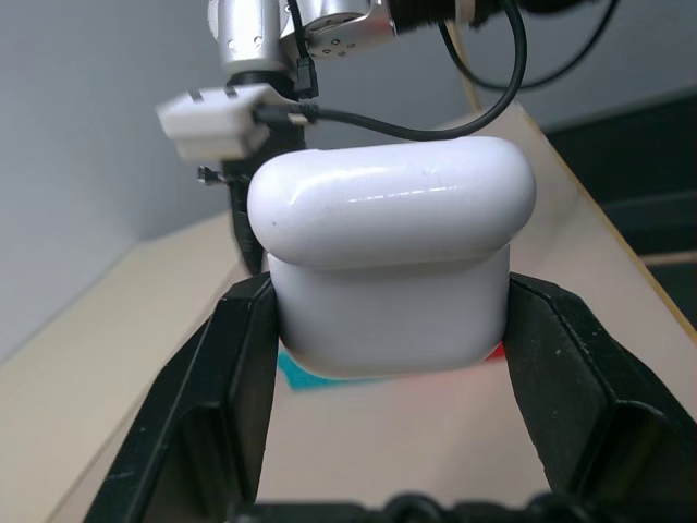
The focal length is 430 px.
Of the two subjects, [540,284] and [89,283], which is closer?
[540,284]

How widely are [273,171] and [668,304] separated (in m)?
0.241

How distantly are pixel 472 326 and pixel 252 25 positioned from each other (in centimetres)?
25.9

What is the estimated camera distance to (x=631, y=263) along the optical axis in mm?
266

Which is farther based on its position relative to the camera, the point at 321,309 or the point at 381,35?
the point at 381,35

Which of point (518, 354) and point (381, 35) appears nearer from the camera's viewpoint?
point (518, 354)

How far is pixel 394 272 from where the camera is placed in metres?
0.083

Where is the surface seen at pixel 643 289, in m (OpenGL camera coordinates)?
(0.169, -0.014, -0.243)

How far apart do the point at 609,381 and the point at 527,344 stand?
2.2 centimetres

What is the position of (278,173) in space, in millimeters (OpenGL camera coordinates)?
(-12, 16, -74)

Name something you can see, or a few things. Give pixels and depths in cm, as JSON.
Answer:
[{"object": "case", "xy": [392, 256], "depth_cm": 7.5}]

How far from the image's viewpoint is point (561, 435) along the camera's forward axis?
0.069 meters

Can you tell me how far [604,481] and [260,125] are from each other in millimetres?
232

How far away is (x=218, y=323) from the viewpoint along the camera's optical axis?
0.074 metres

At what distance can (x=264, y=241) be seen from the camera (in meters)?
0.074

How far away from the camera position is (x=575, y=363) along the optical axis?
0.066 metres

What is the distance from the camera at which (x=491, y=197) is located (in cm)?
7.0

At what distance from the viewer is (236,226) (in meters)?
0.279
